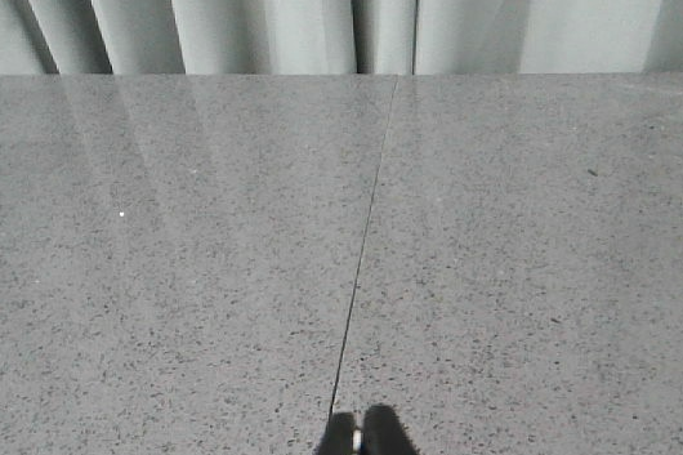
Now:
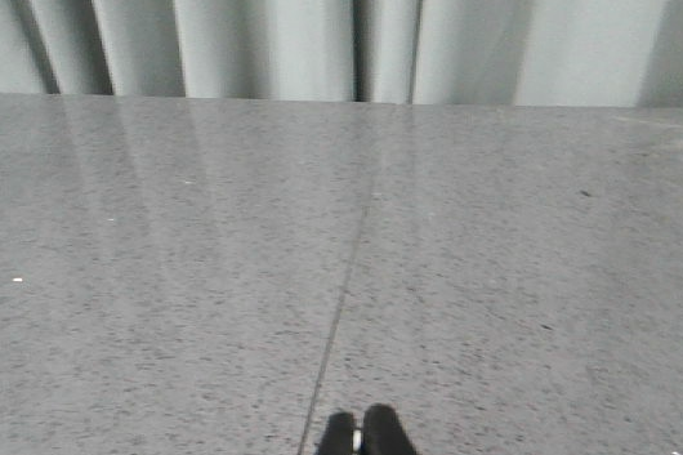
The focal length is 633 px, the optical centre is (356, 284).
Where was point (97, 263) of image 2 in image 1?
[112, 262]
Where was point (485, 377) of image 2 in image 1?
[496, 374]
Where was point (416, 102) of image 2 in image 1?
[419, 73]
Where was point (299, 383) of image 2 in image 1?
[317, 385]
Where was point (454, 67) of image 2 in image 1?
[458, 36]
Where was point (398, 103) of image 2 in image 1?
[401, 75]
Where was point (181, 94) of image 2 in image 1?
[180, 72]
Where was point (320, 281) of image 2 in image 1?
[332, 276]
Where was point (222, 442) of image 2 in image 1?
[247, 448]
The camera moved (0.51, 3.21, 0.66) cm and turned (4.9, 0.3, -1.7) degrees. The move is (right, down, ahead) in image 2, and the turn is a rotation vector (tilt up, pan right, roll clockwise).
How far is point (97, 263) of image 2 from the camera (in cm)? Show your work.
In image 1: (112, 262)
Lens distortion: small
Without the rotation = (112, 262) rotated by (-4.9, -0.3, 1.7) degrees = (108, 309)
Shift in y = 309 - 263 = 46 px
Pixels from centre = 309 - 284 = 25 px
Depth = (focal length × move down - pixels from centre × move ahead) / shift = (633 × 3.21 - 25 × 0.66) / 46 = (2031.93 - 16.5) / 46 = 2015.43 / 46 = 43.8 cm
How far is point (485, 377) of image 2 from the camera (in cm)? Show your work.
In image 1: (496, 374)
Lens distortion: small
Without the rotation = (496, 374) rotated by (-4.9, -0.3, 1.7) degrees = (491, 434)
Shift in y = 434 - 377 = 57 px
Pixels from centre = 434 - 284 = 150 px
Depth = (focal length × move down - pixels from centre × move ahead) / shift = (633 × 3.21 - 150 × 0.66) / 57 = (2031.93 - 99) / 57 = 1932.93 / 57 = 33.9 cm
